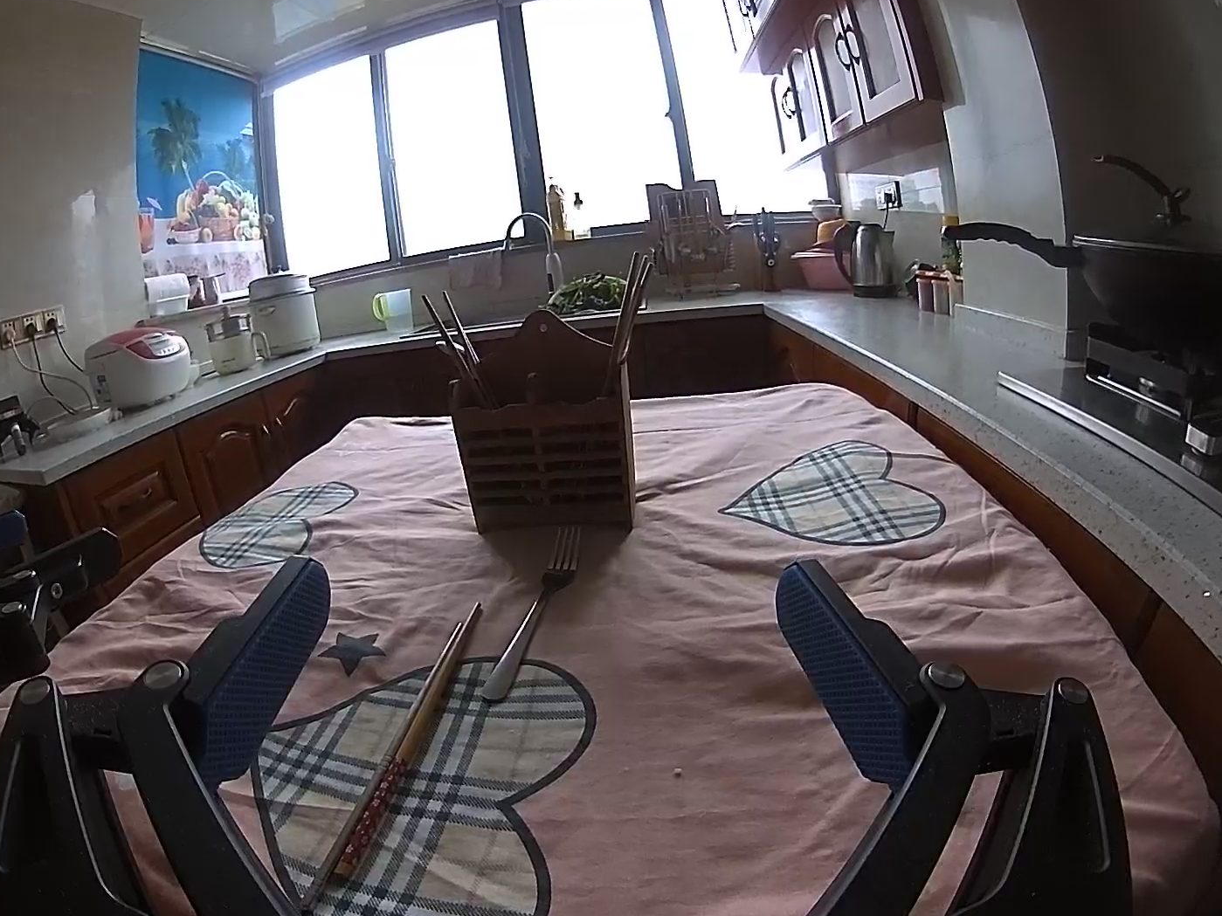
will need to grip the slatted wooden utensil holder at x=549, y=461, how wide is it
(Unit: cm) Approximately 14.9 cm
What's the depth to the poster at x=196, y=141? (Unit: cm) Approximately 179.3 cm
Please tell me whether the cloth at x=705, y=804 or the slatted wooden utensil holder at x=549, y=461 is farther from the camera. The slatted wooden utensil holder
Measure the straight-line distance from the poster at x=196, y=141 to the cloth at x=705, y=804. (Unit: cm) Approximately 265.7 cm
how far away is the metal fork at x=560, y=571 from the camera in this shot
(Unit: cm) Approximately 39.4 cm
